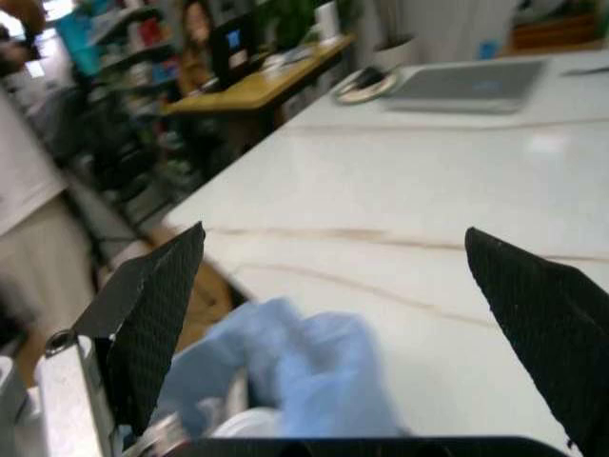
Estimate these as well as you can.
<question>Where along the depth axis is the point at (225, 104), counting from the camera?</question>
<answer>That's 1.555 meters.</answer>
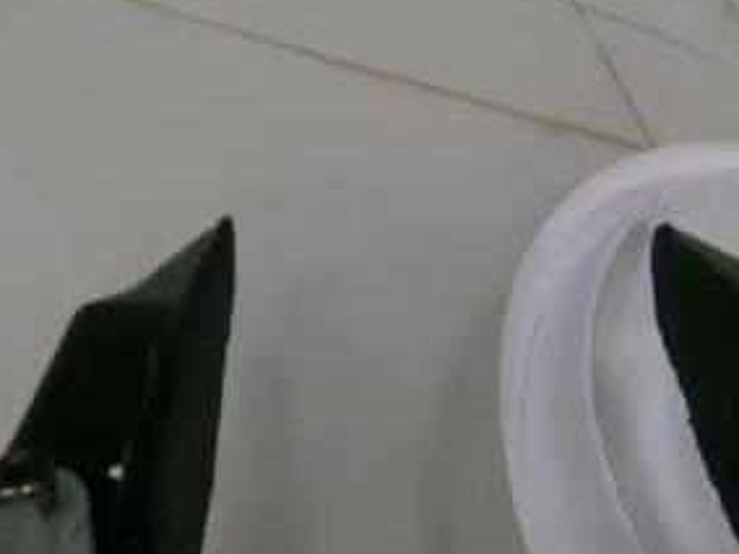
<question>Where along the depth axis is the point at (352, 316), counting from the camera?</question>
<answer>That's 0.141 meters.</answer>
